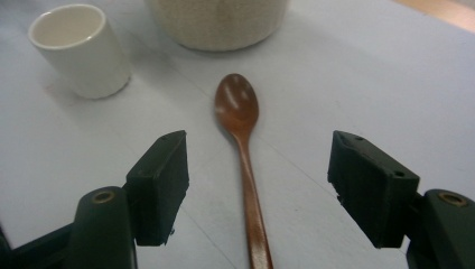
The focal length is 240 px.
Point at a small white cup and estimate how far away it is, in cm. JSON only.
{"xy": [72, 36], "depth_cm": 23.8}
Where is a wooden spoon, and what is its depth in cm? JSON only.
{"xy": [236, 107], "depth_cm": 22.5}
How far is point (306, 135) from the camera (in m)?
0.230
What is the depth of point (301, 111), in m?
0.244
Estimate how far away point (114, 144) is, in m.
0.226
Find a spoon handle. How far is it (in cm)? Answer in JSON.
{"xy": [258, 246], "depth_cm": 17.8}
